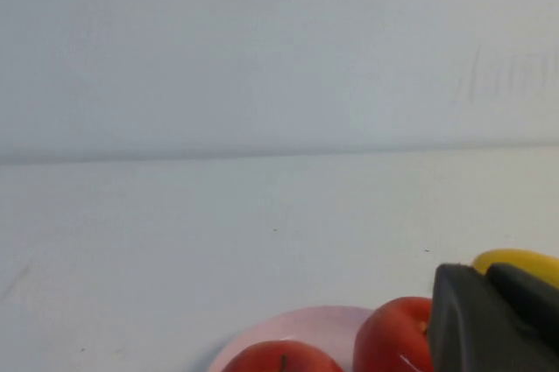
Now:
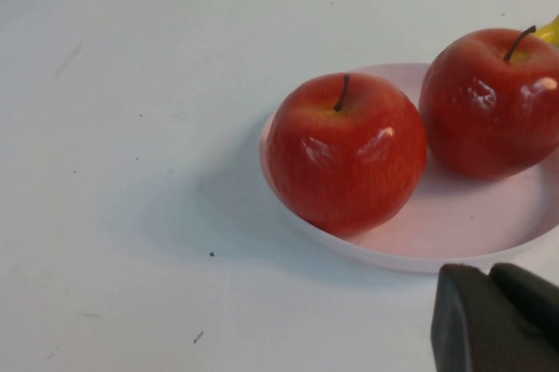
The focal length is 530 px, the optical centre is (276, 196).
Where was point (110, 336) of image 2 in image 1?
out of view
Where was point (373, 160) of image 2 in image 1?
out of view
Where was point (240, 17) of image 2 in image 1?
[191, 242]
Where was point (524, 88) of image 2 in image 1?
hidden
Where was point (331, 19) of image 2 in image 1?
[274, 249]
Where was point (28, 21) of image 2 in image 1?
out of view
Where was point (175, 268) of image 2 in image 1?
out of view
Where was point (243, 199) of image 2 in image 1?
out of view
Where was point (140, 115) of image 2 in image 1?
[83, 353]
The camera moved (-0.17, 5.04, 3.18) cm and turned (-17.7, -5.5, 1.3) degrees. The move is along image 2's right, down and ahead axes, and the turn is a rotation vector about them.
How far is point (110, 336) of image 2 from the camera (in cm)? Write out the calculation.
In image 1: out of view, so can't triangulate
Depth by eye ≈ 25.6 cm
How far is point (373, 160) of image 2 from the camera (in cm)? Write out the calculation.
In image 1: out of view, so can't triangulate
Depth by eye ≈ 23.9 cm
